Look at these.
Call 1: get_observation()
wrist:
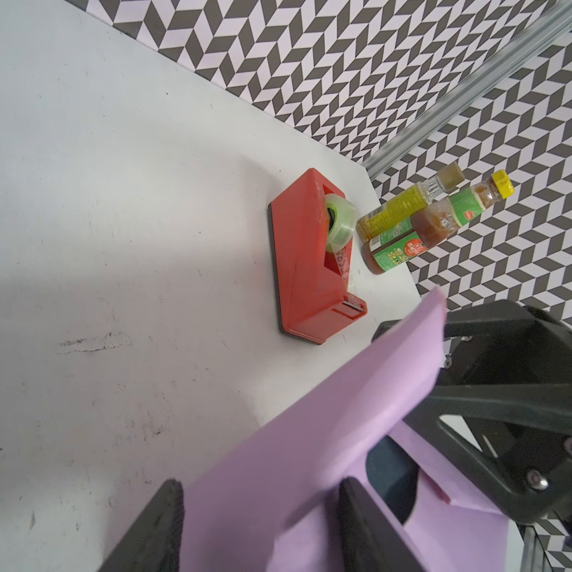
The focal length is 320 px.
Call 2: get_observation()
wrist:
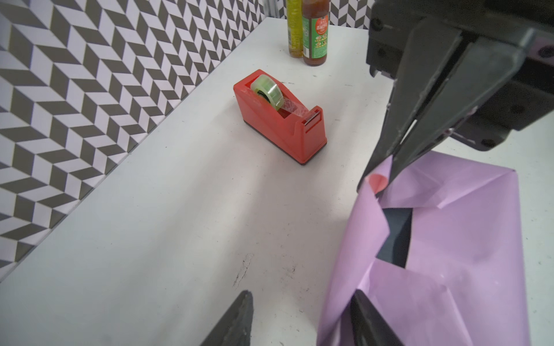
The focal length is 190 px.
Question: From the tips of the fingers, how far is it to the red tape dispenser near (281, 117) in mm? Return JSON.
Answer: {"answer_mm": 228}

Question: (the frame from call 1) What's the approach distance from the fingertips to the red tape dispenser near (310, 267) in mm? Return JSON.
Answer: {"answer_mm": 217}

